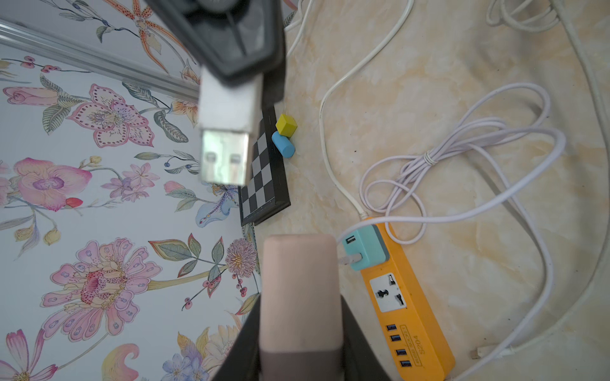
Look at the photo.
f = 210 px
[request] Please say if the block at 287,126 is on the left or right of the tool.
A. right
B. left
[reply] B.
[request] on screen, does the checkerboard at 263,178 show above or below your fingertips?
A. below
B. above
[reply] B.
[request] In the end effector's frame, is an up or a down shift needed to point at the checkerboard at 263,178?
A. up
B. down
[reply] B.
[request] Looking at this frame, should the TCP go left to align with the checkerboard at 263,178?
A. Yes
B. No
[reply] A.
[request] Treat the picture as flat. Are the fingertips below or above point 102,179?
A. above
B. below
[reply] B.
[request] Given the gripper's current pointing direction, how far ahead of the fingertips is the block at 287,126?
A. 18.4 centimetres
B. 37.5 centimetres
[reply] B.
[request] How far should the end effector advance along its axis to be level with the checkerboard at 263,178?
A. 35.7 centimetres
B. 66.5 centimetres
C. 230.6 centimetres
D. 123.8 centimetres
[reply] A.
